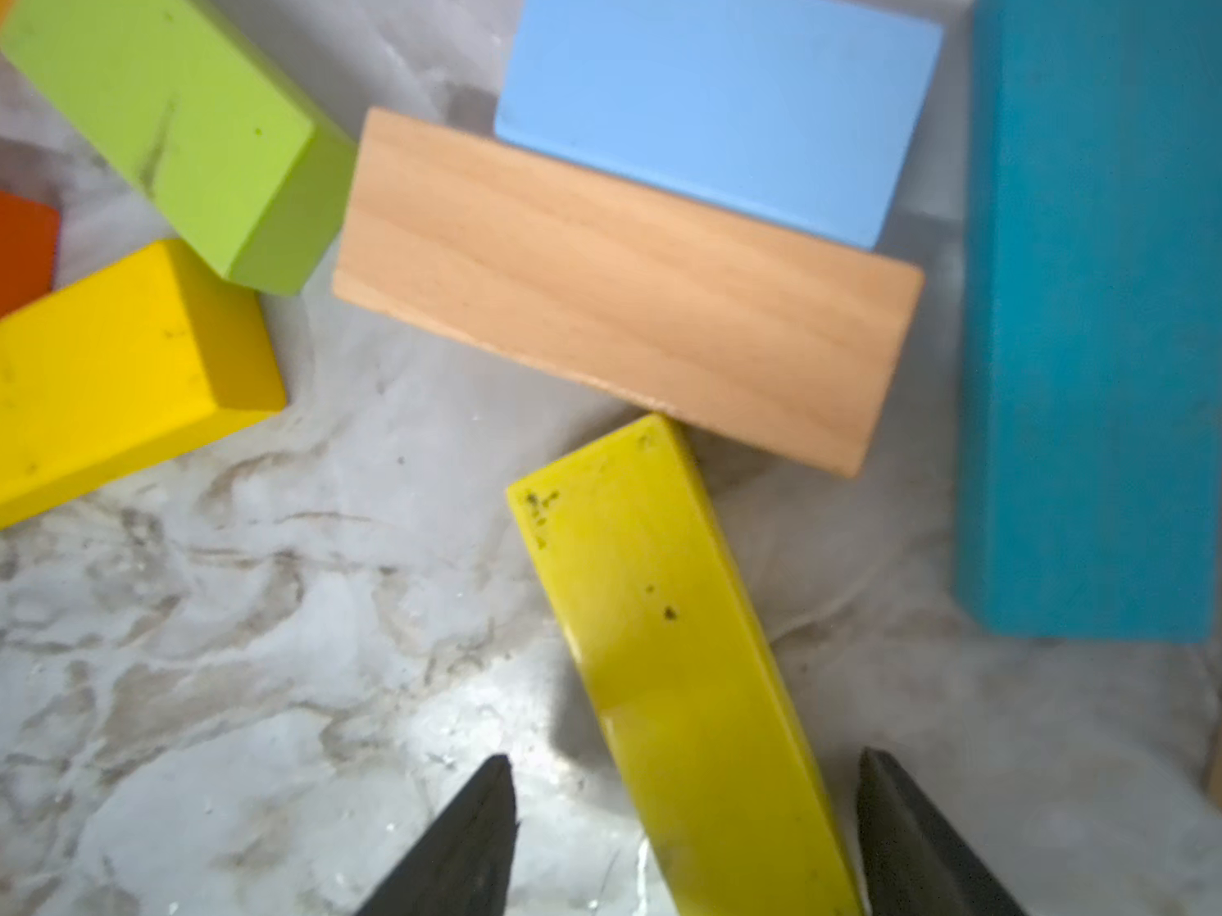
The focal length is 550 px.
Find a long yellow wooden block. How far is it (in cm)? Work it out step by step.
Pixel: (615, 519)
Edge pixels: (611, 751), (781, 681)
Apparent size = √((781 - 611)² + (751 - 681)²) = 184 px
Actual size ≈ 2.8 cm
Depth = focal length · actual size / apparent size = 550 · 2.8 / 184 = 8.4 cm
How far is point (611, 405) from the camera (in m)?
0.098
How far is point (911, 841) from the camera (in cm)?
7.4
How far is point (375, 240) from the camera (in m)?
0.088
